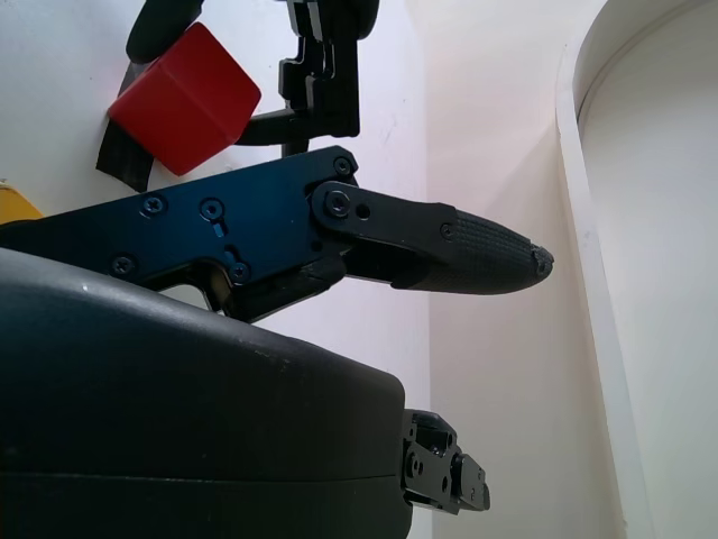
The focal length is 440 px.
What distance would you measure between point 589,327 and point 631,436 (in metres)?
0.158

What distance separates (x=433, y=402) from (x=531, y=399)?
0.503ft

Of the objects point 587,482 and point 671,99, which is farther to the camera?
point 671,99

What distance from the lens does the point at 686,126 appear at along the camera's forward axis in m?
0.819

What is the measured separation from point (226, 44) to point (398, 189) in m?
0.386

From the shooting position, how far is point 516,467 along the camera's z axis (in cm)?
66.5

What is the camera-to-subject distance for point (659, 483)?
25.52 inches

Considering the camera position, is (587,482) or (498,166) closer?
(587,482)

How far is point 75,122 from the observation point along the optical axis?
20.2 centimetres

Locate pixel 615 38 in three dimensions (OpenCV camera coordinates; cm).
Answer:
(52.5, -49.3, 92.9)

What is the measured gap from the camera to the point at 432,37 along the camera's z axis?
1018mm

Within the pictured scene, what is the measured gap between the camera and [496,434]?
68.6 cm

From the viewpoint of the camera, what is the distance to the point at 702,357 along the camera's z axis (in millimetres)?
677

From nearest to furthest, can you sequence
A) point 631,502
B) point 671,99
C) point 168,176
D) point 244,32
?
point 168,176 < point 244,32 < point 631,502 < point 671,99

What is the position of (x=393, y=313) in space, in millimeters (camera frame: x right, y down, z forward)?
(31, 55, 561)

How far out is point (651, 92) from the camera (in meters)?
0.881

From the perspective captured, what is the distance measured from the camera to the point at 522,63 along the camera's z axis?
0.947 metres

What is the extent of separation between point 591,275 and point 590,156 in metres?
0.362

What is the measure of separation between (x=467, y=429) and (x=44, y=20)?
0.687m

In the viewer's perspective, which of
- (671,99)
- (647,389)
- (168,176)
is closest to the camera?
(168,176)

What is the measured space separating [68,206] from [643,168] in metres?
0.932

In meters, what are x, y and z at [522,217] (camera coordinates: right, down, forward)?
(0.287, -0.100, 0.822)

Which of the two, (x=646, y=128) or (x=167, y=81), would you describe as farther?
(x=646, y=128)
